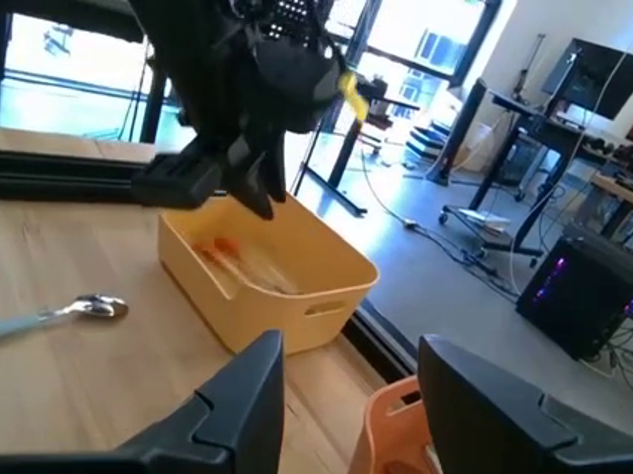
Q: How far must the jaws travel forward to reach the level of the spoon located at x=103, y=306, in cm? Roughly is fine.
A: The spoon located at x=103, y=306 is 25 cm ahead.
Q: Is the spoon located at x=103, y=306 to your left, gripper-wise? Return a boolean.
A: true
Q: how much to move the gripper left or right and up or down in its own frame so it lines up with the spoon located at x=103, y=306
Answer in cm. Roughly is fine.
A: The gripper should go 18 cm left and 11 cm down.
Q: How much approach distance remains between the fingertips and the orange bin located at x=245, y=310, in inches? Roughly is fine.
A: About 9 in along the axis.
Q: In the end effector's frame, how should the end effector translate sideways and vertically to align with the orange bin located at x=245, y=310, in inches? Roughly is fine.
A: Go 3 in left and 4 in down.
